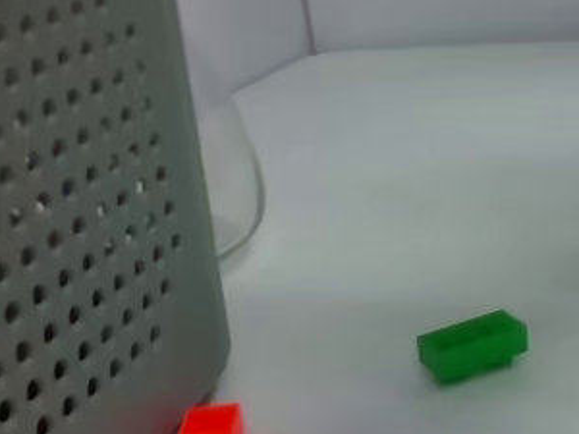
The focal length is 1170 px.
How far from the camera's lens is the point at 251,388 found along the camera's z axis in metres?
0.38

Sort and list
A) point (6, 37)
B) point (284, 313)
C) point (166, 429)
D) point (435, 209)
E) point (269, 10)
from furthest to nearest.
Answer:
1. point (269, 10)
2. point (435, 209)
3. point (284, 313)
4. point (166, 429)
5. point (6, 37)

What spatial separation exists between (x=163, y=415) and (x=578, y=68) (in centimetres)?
46.0

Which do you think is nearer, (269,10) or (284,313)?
(284,313)

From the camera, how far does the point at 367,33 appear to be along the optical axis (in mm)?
879

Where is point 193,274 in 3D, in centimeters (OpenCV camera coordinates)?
(-2.8, 1.7, 35.2)

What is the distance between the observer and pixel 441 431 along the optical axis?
33.2 cm

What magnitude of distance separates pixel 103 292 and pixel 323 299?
14.3 cm

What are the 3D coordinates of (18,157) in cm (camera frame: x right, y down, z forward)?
(-6.3, -1.4, 28.3)

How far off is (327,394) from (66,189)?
114 mm

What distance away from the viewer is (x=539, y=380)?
13.77 inches

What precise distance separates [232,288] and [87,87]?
0.572 feet

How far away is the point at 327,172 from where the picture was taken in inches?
23.49

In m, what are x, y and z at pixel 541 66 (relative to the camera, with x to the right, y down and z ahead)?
(0.160, -0.096, 0.738)

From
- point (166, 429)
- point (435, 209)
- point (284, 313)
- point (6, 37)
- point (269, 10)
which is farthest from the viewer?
point (269, 10)

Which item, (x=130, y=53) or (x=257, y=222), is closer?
(x=130, y=53)

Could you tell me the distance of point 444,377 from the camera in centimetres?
35.4

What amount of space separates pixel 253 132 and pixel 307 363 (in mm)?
325

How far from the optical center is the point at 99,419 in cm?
30.9

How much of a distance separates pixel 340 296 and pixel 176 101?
12.6 cm

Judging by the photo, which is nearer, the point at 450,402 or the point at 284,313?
the point at 450,402

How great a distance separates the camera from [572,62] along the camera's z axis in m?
0.74

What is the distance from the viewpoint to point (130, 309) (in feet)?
1.06
